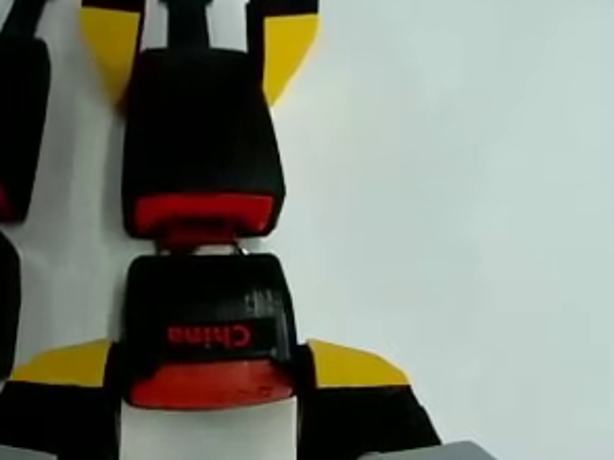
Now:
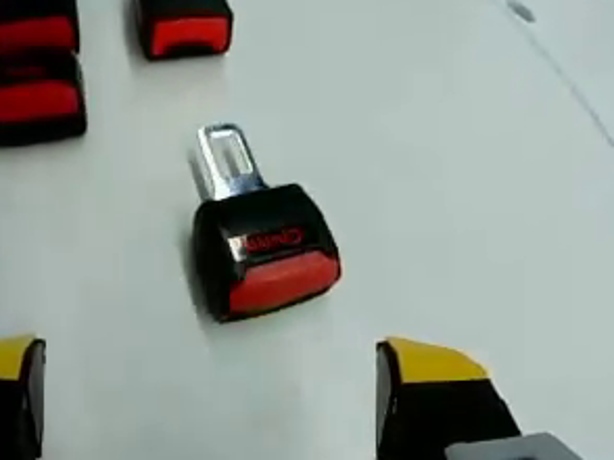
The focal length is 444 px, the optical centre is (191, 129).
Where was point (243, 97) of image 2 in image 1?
hidden
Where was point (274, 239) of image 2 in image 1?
moved
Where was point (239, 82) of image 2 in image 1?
hidden
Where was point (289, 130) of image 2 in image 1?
hidden
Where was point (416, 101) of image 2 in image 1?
[527, 329]
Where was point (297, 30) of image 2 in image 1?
[392, 190]
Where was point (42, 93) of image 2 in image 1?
out of view
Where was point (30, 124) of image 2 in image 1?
out of view
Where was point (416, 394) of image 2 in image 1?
on the gripper
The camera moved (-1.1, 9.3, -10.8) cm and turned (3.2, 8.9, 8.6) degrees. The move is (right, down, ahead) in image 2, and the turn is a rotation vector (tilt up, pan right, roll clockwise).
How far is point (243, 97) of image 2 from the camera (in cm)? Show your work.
Match in image 1: hidden, so can't triangulate
Depth by eye ~ 24.6 cm
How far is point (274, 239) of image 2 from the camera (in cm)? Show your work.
Match in image 1: it moved, so can't triangulate
Depth by eye ~ 16.4 cm
